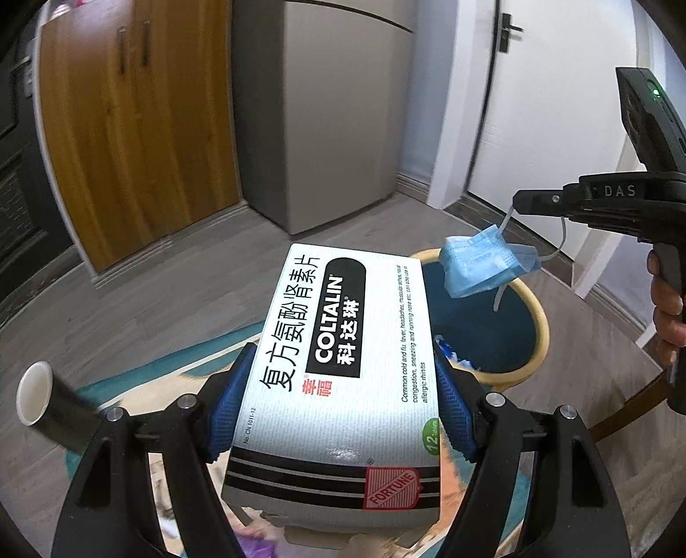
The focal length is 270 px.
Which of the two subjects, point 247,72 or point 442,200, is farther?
point 442,200

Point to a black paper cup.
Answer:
(35, 392)

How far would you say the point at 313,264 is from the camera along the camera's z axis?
0.13 m

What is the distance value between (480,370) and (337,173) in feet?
2.32

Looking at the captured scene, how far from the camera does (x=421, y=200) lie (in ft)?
3.82

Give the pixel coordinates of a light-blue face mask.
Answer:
(485, 265)

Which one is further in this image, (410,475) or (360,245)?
(360,245)

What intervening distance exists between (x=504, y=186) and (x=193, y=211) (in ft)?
4.50

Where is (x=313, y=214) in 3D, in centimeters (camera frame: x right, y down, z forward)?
(-9.8, -21.2, 87.3)

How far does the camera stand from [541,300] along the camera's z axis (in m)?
0.74

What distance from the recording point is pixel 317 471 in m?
0.07

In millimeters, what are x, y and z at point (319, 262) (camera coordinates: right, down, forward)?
(-12, -8, 133)

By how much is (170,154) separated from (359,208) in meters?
0.70

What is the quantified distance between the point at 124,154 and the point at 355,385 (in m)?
0.83

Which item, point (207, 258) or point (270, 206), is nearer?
point (207, 258)

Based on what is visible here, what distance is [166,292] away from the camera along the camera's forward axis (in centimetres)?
68.3

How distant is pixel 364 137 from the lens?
2.732 feet

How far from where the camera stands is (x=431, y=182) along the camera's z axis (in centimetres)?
108.1

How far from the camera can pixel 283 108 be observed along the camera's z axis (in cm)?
58.6

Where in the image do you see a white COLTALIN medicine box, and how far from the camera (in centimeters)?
[344,343], 10.4 centimeters
